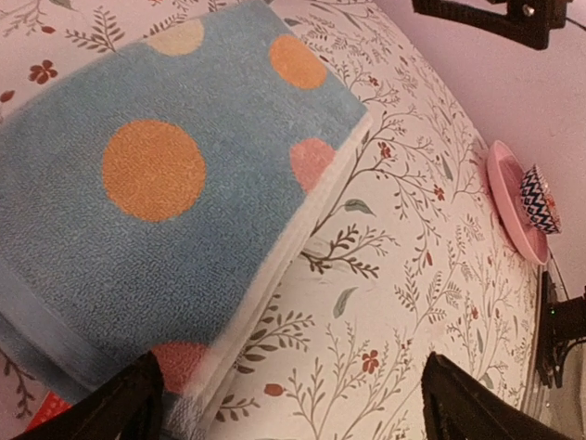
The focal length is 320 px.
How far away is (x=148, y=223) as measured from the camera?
0.368ft

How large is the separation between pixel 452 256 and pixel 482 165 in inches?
8.49

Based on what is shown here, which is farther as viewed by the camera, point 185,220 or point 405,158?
point 405,158

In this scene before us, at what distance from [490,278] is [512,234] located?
10.4 centimetres

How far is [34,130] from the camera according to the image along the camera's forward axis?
0.096 metres

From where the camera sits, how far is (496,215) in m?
0.352

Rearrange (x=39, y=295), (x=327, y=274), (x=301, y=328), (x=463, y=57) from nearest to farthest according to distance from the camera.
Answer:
1. (x=39, y=295)
2. (x=301, y=328)
3. (x=327, y=274)
4. (x=463, y=57)

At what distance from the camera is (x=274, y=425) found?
12.1 cm

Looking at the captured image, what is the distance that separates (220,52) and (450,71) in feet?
1.441

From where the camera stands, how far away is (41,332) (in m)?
0.079

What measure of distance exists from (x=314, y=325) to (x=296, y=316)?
0.039 feet

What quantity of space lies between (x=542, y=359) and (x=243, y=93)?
18.15 inches

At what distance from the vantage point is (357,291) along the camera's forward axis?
0.176 m

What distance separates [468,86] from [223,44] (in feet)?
1.470

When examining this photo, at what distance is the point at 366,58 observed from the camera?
0.993 ft

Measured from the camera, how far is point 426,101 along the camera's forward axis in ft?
1.141

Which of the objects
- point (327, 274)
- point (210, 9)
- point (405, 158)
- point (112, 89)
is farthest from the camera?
point (405, 158)

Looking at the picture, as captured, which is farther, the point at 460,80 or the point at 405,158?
the point at 460,80

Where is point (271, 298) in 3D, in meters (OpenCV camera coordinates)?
(-0.010, 0.037, 0.145)

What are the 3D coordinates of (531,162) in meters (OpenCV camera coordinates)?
(0.428, -0.101, 0.450)

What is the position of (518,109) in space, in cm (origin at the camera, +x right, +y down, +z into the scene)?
(38.0, -18.5, 41.6)

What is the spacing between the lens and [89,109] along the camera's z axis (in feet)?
0.365

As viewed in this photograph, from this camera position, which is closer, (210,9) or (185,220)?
(185,220)
